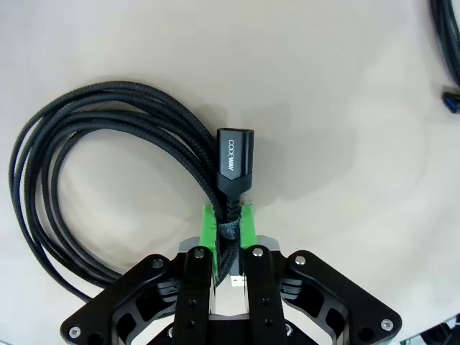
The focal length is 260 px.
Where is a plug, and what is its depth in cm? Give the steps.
Position in the image: (235, 141)
Opposite edges: (217, 174), (251, 175)
Span in the image = sqrt((251 - 217)^2 + (175 - 174)^2) = 34 px
Actual span ≈ 1.7 cm
Depth = focal length * actual span / span in the image = 260 * 1.7 / 34 = 13.0 cm
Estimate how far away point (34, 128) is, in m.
0.125
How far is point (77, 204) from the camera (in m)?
0.150
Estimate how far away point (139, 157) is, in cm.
14.0
